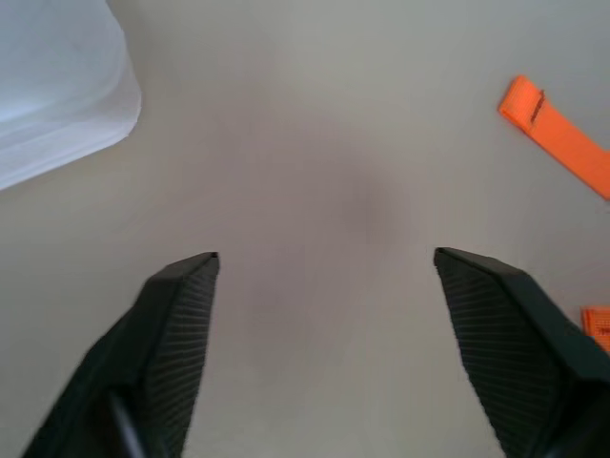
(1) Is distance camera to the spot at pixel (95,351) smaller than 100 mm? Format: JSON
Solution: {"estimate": true}
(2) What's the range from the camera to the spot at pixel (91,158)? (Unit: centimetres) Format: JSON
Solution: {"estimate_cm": 11}
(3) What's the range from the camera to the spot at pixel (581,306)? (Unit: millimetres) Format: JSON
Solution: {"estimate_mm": 156}
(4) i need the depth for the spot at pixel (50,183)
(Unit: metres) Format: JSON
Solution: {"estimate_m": 0.11}
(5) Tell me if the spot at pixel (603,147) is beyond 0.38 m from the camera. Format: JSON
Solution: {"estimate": false}
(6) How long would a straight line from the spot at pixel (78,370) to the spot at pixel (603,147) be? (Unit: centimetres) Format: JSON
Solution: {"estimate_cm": 23}
